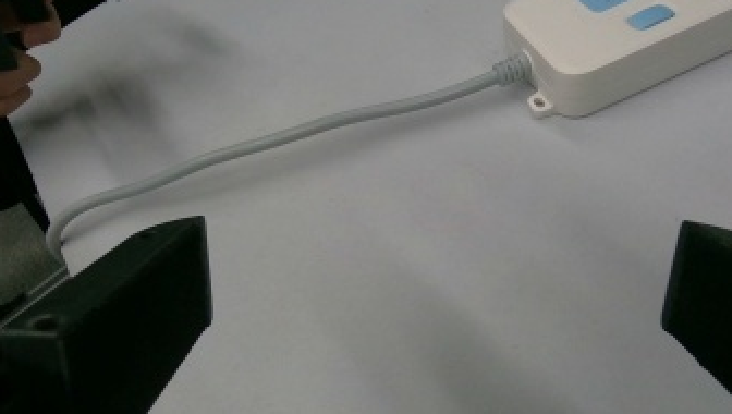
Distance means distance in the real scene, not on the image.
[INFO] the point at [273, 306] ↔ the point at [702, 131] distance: 20.3 centimeters
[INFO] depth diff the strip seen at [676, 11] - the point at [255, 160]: -8.2 centimeters
